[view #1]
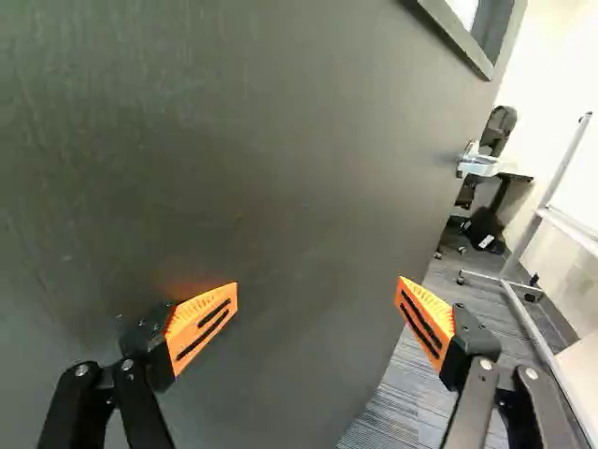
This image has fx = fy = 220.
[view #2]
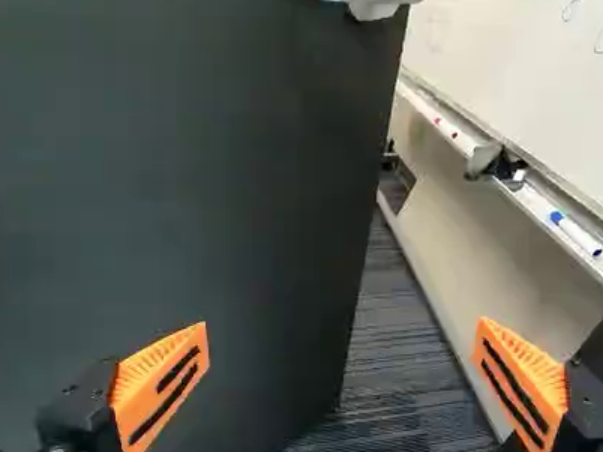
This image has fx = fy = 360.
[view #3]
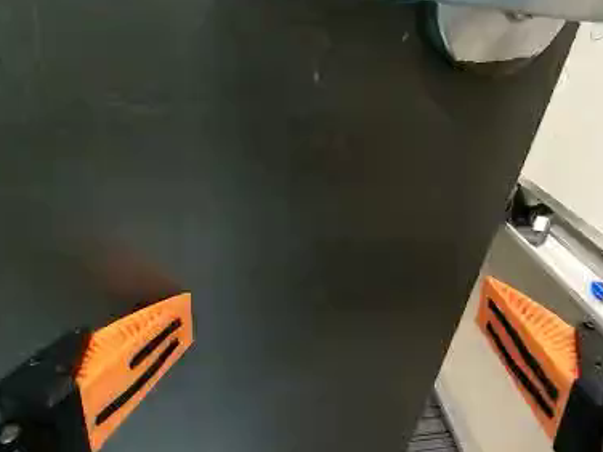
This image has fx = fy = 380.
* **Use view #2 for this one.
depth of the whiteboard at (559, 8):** 0.66 meters
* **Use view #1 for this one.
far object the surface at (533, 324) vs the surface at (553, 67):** The surface at (553, 67)
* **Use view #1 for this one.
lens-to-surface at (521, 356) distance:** 1.18 meters
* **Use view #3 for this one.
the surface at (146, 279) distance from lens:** 0.17 meters
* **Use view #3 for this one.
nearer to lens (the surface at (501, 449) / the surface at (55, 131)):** The surface at (55, 131)
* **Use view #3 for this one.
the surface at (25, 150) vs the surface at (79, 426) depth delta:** 0.03 meters
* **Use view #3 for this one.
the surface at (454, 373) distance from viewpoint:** 1.06 meters
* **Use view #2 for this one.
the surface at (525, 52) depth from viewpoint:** 0.75 meters
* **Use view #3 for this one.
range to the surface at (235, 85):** 0.15 meters
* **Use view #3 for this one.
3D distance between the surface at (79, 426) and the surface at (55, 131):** 0.10 meters
